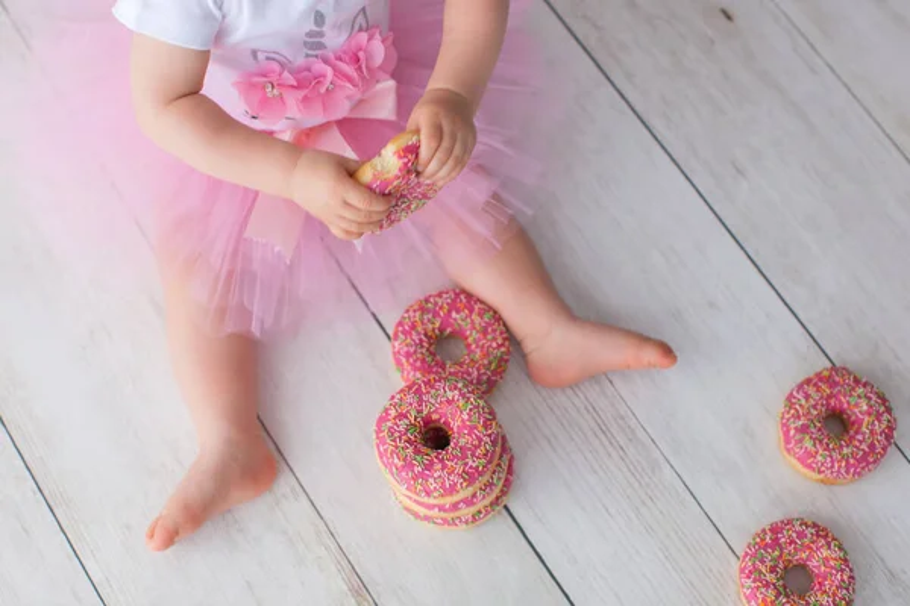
Let me know whether the pink frosted donut near <437, 440> exceeds 6 cm in width. (Y/N) Answer: Y
At what distance from the camera does the pink frosted donut near <437, 440> appear? Answer in centimeters. Leave out the unit. Answer: 110.5
